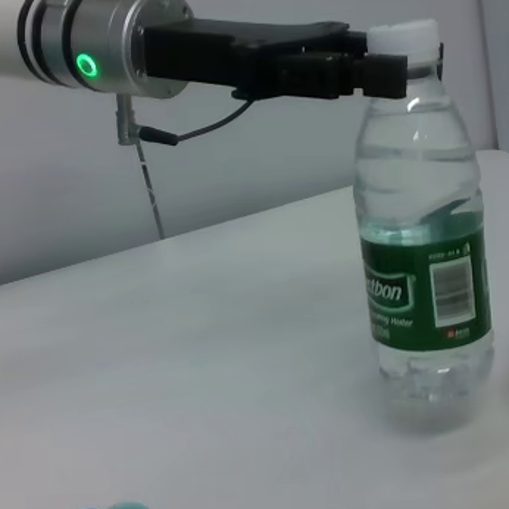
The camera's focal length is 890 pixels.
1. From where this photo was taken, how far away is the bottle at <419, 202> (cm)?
42cm from the camera.
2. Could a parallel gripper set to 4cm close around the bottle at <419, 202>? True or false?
false
